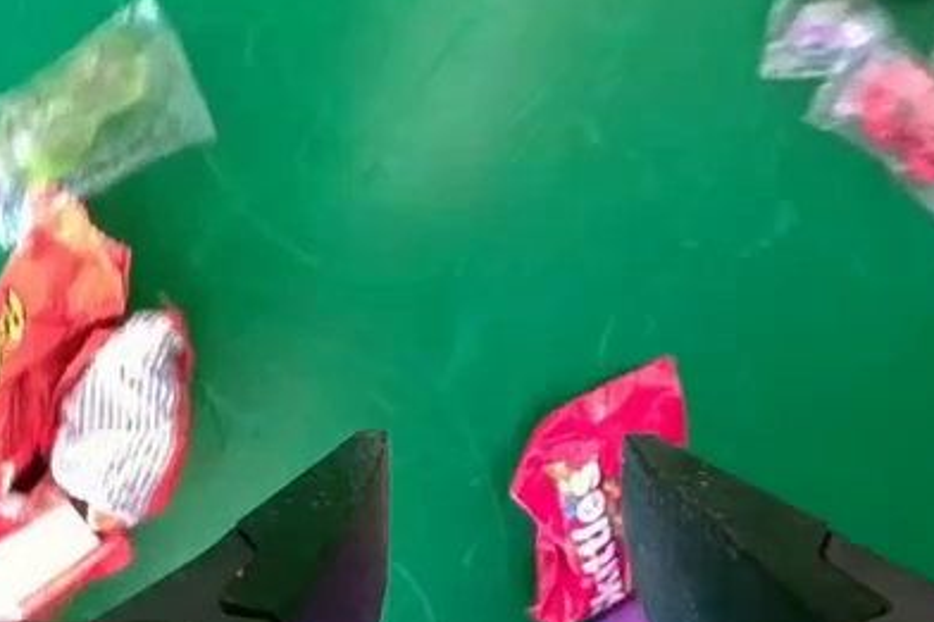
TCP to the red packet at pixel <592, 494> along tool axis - 11.2 cm
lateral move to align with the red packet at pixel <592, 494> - Right by 3.7 cm
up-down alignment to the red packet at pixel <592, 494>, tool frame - Down by 7.4 cm
